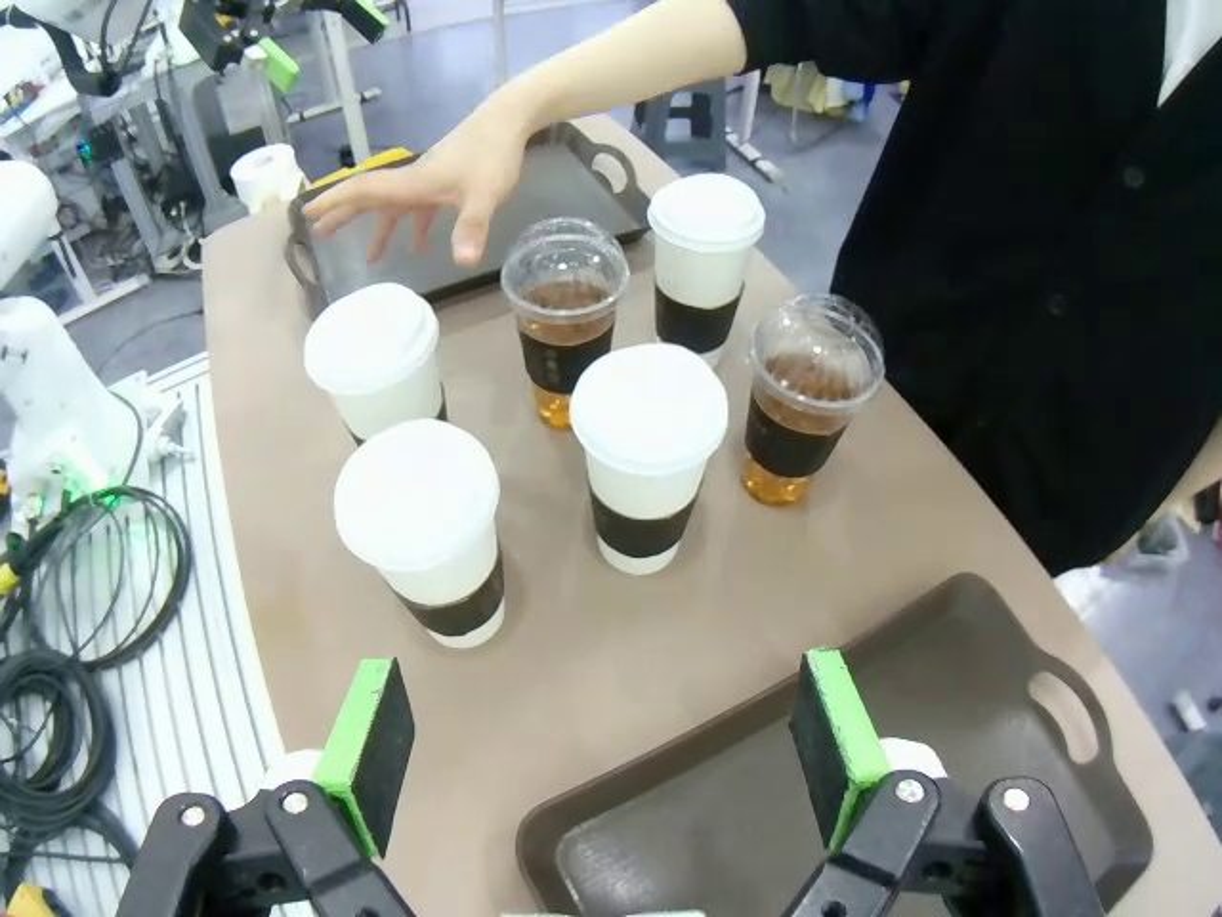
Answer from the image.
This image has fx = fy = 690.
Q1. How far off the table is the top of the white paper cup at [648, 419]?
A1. 167mm.

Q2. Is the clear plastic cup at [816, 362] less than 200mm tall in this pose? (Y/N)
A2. Y.

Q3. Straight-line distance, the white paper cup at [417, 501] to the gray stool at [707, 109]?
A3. 2449mm.

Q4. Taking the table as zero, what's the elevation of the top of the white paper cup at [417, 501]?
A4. 167mm.

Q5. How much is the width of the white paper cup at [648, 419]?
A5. 80mm.

